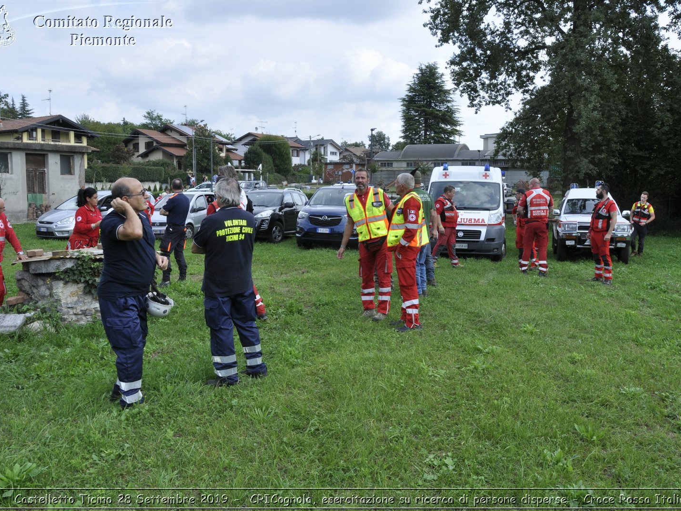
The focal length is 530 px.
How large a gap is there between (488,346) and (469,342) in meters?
0.24

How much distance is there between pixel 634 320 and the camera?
276 inches

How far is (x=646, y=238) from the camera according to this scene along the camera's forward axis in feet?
67.5

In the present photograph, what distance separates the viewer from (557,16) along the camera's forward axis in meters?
20.3

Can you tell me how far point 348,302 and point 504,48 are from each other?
19.4 m

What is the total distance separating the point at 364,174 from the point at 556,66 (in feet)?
54.5

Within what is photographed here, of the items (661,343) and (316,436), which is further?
(661,343)

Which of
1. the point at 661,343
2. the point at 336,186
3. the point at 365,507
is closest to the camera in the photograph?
the point at 365,507

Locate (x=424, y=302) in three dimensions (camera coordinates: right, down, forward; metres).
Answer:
(1.30, 0.73, 8.10)

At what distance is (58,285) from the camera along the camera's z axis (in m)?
6.80

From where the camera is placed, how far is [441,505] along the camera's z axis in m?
3.22

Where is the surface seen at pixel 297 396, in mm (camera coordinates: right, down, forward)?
(-383, 1242, 4659)

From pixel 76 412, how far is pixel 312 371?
2.07 m

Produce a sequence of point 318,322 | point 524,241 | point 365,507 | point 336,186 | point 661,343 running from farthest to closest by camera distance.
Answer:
point 336,186
point 524,241
point 318,322
point 661,343
point 365,507

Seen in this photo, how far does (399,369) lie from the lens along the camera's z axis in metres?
5.19

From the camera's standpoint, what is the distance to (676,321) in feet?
23.1

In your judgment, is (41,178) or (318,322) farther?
(41,178)

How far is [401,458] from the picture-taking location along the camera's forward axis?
145 inches

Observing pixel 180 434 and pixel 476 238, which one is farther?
pixel 476 238

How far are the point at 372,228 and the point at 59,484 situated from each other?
459 cm

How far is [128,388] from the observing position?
4461 millimetres

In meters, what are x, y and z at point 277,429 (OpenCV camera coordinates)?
(-0.48, 1.35, 4.07)

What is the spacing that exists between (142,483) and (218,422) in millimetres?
805
